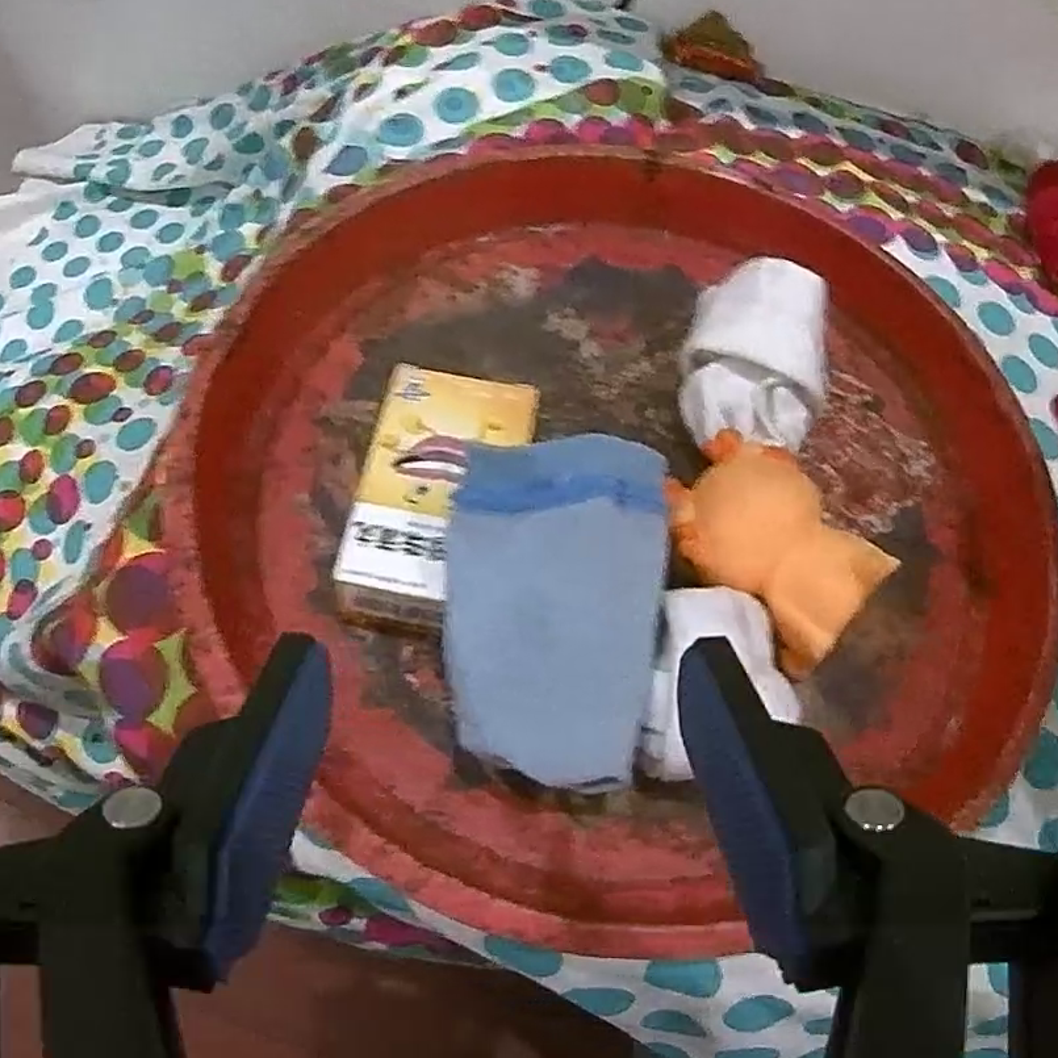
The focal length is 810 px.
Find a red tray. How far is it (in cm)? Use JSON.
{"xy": [555, 271], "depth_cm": 35.8}
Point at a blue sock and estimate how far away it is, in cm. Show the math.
Position in the image: (555, 526)
Edge pixels: (525, 775), (573, 438)
Apparent size = √((573 - 525)² + (775 - 438)²) = 340 px
True size ≈ 9.3 cm
Depth = focal length × true size / apparent size = 810 × 9.3 / 340 = 22.2 cm
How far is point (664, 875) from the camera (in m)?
0.214
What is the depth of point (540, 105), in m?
0.407
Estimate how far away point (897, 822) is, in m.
0.071
